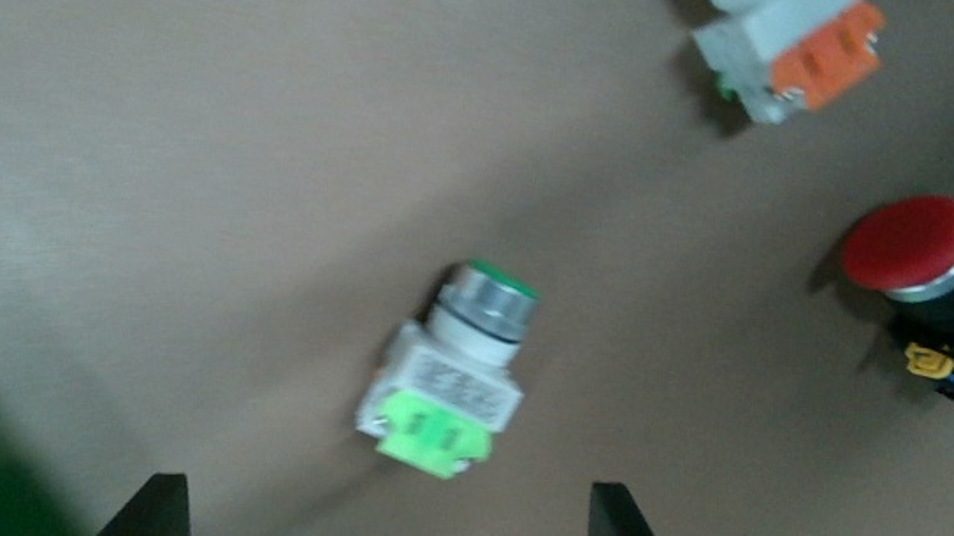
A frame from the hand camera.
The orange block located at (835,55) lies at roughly 19.2cm from the camera.
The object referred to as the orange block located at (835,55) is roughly 3.4cm long.
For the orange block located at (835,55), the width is 1.9cm.
